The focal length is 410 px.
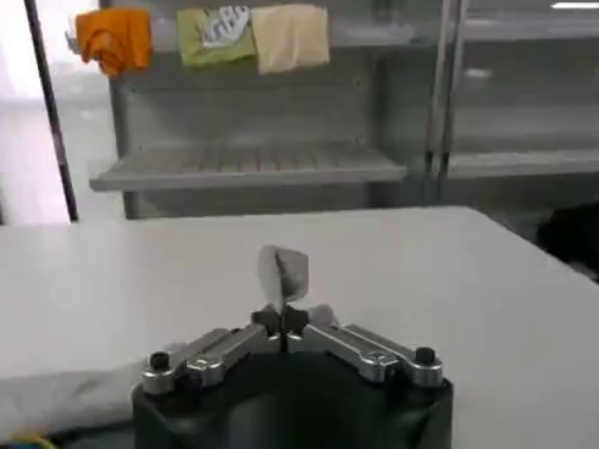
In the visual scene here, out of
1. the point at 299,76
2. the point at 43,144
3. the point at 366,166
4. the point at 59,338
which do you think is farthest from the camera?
the point at 43,144

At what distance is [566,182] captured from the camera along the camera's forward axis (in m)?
1.62

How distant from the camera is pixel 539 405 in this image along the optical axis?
0.885 feet

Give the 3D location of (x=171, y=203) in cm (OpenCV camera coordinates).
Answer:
(-48.3, -8.0, 148.8)

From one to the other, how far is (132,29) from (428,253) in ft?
3.02

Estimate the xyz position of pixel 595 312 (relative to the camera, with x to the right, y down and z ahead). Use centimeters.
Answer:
(26.1, 7.8, 37.3)

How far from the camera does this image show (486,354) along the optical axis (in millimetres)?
318

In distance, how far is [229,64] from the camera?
1.03m

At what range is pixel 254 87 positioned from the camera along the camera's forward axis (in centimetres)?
141.3

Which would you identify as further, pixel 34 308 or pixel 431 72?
pixel 431 72

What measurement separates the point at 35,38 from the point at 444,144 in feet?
3.31

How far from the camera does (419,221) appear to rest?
0.59m

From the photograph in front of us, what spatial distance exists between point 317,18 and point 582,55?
1055 mm

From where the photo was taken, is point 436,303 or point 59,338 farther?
point 436,303

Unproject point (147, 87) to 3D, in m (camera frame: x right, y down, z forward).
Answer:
(-0.533, -0.477, 1.374)

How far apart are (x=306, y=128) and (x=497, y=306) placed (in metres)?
1.19

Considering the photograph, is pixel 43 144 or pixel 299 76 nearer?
pixel 299 76

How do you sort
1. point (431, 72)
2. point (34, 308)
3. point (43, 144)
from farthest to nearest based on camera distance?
1. point (43, 144)
2. point (431, 72)
3. point (34, 308)

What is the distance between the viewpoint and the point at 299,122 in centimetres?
147.0

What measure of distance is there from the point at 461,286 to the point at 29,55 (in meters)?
1.79

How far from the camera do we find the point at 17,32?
1.48 metres

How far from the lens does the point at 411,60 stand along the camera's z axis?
1.18 meters

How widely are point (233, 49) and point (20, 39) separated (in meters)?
1.07
